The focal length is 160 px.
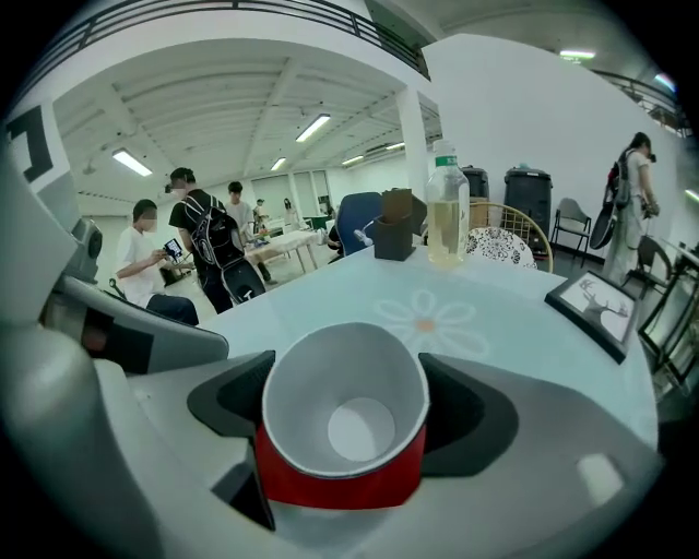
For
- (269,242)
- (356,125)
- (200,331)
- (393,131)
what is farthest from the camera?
(393,131)

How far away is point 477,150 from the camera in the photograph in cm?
170.6

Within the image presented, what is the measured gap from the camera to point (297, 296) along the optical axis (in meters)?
0.306

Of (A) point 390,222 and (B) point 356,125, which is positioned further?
(B) point 356,125

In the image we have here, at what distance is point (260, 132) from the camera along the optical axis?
2.361m

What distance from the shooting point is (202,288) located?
1.066 m

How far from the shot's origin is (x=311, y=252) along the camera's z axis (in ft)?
7.072

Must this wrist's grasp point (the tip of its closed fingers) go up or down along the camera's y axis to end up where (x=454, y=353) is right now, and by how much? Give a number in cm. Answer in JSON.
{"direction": "down", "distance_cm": 2.8}

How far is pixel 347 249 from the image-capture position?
1.018 metres

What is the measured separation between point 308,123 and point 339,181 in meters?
2.474

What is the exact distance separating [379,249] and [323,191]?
5425 millimetres

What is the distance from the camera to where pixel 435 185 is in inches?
10.26

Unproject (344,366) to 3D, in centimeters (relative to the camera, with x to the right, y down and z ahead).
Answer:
(-0.2, 6.3, 10.6)

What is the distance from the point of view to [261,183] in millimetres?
4562

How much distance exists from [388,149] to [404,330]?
221.84 inches

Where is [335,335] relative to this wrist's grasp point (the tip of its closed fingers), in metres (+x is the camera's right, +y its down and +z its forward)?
(-0.001, -0.014, -0.004)

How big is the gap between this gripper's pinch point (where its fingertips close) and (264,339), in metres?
0.160

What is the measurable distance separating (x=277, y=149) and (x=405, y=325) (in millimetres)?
4953

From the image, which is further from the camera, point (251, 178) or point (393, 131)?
point (251, 178)

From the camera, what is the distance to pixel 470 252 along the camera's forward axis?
0.614 metres

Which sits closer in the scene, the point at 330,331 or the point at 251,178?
the point at 330,331

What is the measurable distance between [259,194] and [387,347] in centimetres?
596.8

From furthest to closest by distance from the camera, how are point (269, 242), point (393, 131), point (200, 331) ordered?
point (393, 131), point (269, 242), point (200, 331)

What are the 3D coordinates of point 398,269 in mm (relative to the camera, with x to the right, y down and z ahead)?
(105, -13, 337)

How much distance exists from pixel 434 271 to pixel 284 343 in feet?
0.946

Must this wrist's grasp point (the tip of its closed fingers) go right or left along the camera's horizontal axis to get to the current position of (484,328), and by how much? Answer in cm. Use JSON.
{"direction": "right", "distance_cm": 17.1}

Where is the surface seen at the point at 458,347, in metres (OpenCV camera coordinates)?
(0.118, 0.078, 0.150)
